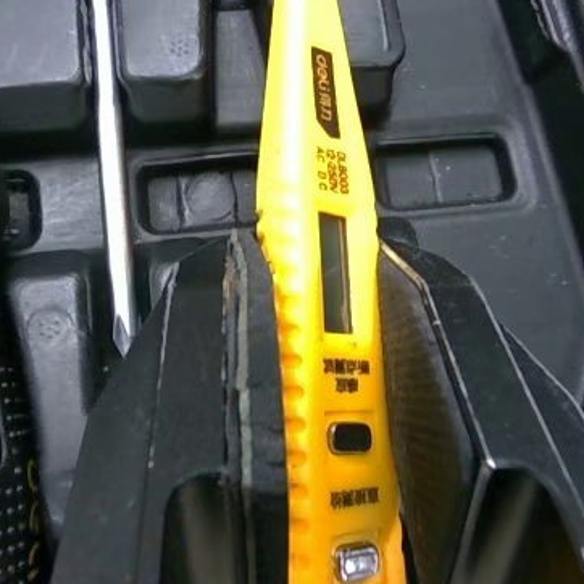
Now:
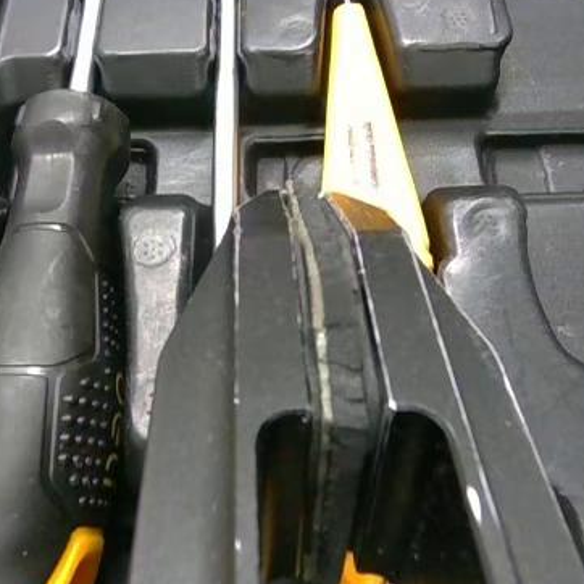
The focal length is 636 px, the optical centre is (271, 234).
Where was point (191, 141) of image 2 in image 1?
[74, 169]
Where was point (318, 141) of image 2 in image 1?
[212, 159]
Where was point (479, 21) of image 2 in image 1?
[373, 36]
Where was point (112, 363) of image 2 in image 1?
[21, 458]
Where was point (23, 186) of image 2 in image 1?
out of view
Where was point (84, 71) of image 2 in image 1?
out of view
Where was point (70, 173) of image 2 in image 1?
out of view
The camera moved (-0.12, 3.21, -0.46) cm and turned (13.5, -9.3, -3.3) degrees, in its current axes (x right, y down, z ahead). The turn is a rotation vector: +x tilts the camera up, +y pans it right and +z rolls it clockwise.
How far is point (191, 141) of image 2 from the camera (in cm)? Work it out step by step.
Same point in image 1: (74, 169)
Lens distortion: small
With the camera's turn undone = (74, 169) rotated by (-13.5, 9.3, 3.3) degrees = (182, 311)
Parallax in y = 311 − 141 = 170 px
Pixels from centre = 311 − 234 = 77 px
Depth = (focal length × move down − pixels from centre × move ahead) ÷ parallax = (636 × 3.21 − 77 × (-0.46)) ÷ 170 = (2041.56 − (-35.42)) ÷ 170 = 2076.98 ÷ 170 = 12.2 cm
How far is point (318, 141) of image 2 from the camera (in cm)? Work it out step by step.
Same point in image 1: (212, 159)
Lens distortion: small
With the camera's turn undone = (212, 159) rotated by (-13.5, 9.3, 3.3) degrees = (316, 310)
Parallax in y = 310 − 141 = 169 px
Pixels from centre = 310 − 234 = 76 px
Depth = (focal length × move down − pixels from centre × move ahead) ÷ parallax = (636 × 3.21 − 76 × (-0.46)) ÷ 169 = (2041.56 − (-34.96)) ÷ 169 = 2076.52 ÷ 169 = 12.3 cm
